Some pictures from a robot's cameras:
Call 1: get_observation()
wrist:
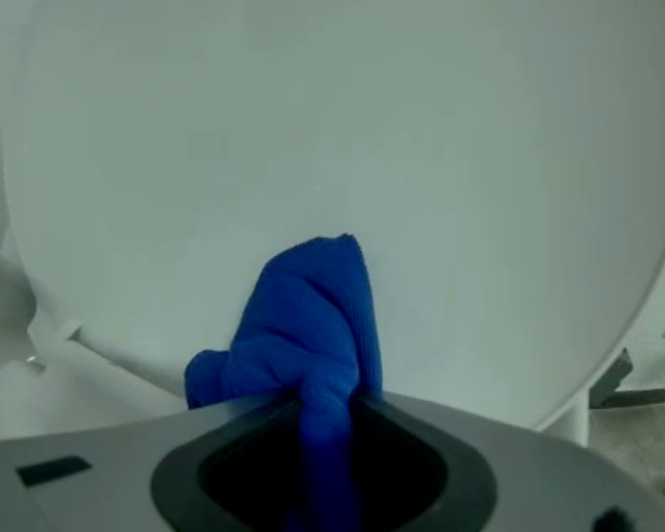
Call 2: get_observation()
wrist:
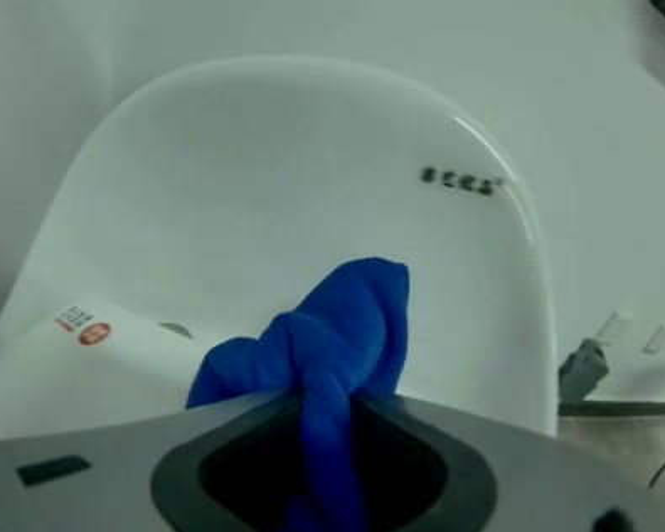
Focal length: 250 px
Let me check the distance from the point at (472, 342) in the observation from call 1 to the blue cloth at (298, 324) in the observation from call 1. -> They're about 8.0 centimetres apart.
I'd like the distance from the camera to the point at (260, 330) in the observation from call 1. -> I'd estimate 10.8 centimetres.
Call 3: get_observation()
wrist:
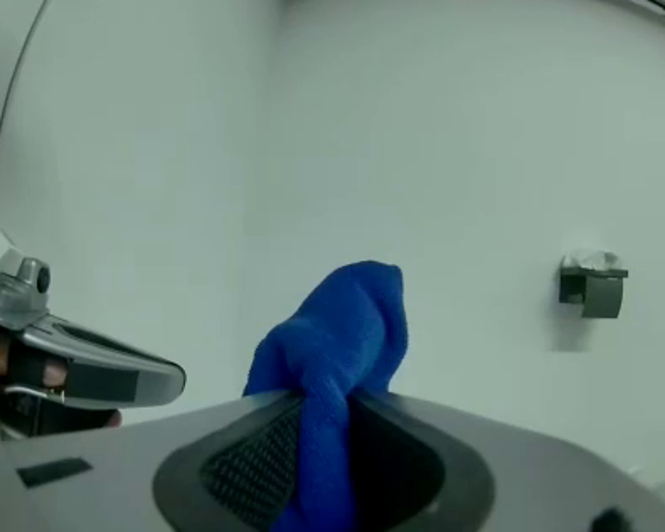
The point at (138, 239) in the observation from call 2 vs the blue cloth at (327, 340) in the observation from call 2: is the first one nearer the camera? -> No.
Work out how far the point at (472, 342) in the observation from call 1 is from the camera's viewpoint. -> About 10.7 centimetres from the camera.
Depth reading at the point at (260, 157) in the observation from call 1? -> 11.3 centimetres or so.
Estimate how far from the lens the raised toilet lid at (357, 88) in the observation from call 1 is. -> It's roughly 10.2 centimetres from the lens.
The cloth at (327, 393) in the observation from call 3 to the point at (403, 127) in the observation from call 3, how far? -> Roughly 88.1 centimetres in a straight line.
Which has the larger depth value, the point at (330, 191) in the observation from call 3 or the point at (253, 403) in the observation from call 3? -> I think the point at (330, 191) in the observation from call 3.
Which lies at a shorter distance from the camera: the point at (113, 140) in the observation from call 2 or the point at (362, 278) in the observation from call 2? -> That's the point at (362, 278) in the observation from call 2.
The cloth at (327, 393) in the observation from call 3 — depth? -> Depth: 9.7 centimetres.
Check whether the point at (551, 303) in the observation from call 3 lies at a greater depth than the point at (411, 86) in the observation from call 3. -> No.
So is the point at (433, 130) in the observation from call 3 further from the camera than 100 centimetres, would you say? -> No.
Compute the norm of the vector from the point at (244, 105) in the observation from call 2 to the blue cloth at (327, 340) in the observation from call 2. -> About 15.3 centimetres, straight-line.
